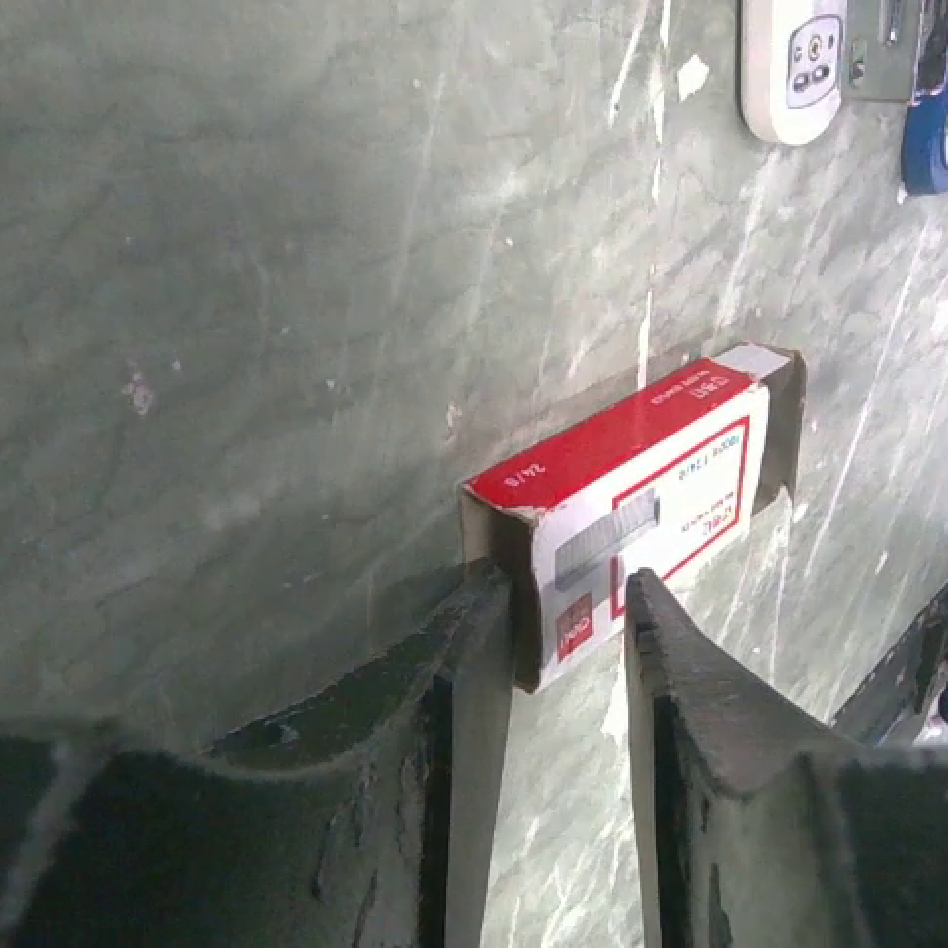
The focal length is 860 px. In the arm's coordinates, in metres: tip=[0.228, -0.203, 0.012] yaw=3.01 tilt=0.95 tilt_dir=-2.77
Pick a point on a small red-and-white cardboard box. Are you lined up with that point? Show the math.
Small red-and-white cardboard box: at (636, 492)
Where the gripper would land, going straight down: (567, 579)
Offset right in the picture ≈ 0.013 m
Offset up in the picture ≈ 0.013 m
Picture right, in the arm's axes = (cos(yaw), sin(yaw)) = (cos(3.01), sin(3.01)) = (-0.991, 0.131)
Picture up, in the arm's axes = (-sin(yaw), cos(yaw)) = (-0.131, -0.991)
Move = offset right × picture right + offset up × picture up = 0.013 × (-0.991, 0.131) + 0.013 × (-0.131, -0.991) = (-0.015, -0.011) m
Target = tip + move = (0.228, -0.203) + (-0.015, -0.011) = (0.213, -0.214) m
Distance to move = √((-0.015)² + (-0.011)²) = 0.019 m
Lined up (within 0.02 m)? 0.019 < 0.02, so yes
